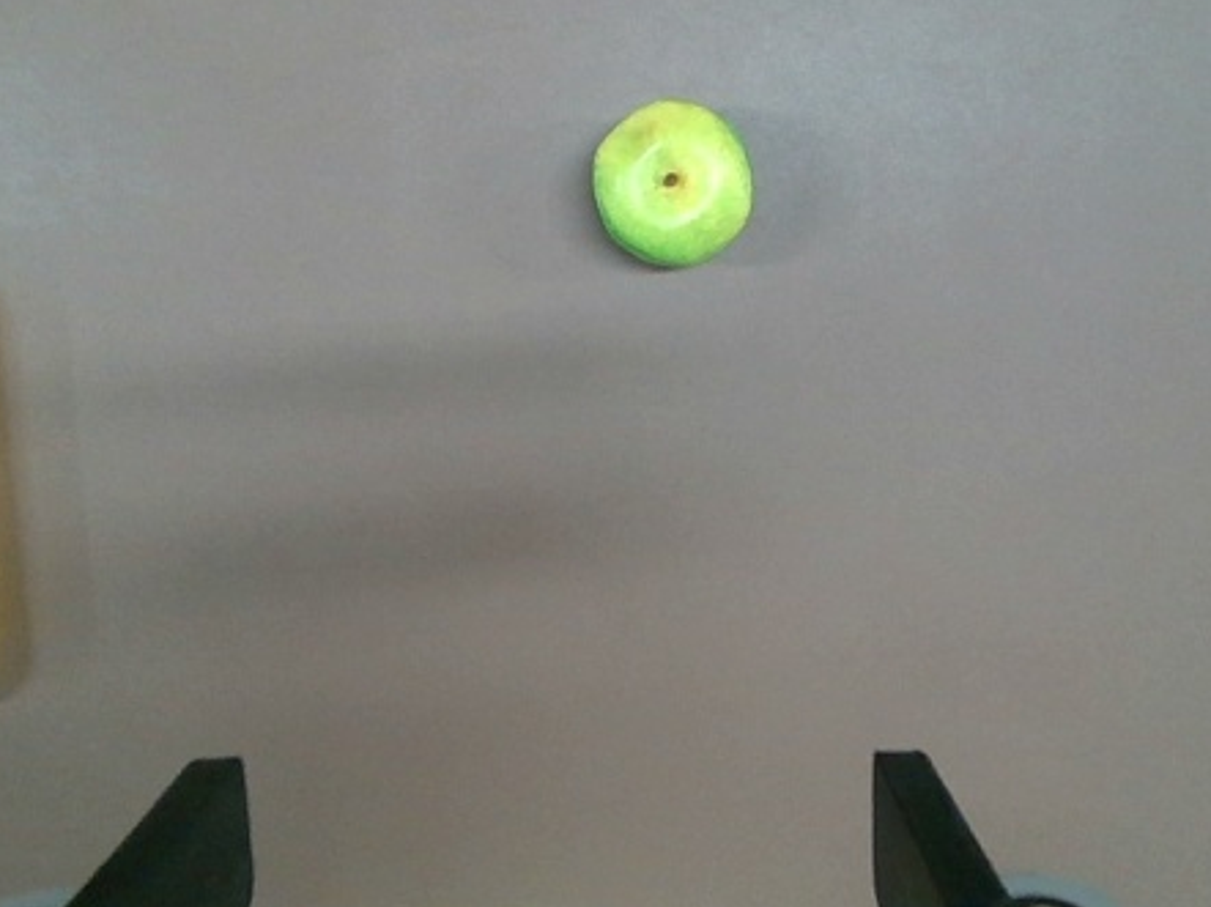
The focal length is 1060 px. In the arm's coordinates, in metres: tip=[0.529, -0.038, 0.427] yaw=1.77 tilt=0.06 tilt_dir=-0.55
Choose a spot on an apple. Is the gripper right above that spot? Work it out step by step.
Apple: at (669, 182)
Going straight down, the gripper lands at: (637, 371)
Error right in the image ≈ 0.019 m
Error up in the image ≈ 0.100 m
Image right, in the arm's axes = (cos(yaw), sin(yaw)) = (cos(1.77), sin(1.77)) = (-0.198, 0.980)
Image up, in the arm's axes = (-sin(yaw), cos(yaw)) = (-0.980, -0.198)
Move = error right · image right + error up · image up = 0.019 · (-0.198, 0.980) + 0.100 · (-0.980, -0.198) = (-0.102, -0.001) m
Target = tip + move = (0.529, -0.038) + (-0.102, -0.001) = (0.427, -0.039) m
Distance to move = √((-0.102)² + (-0.001)²) = 0.102 m
Lined up (within 0.02 m)? 0.102 ≥ 0.02, so no
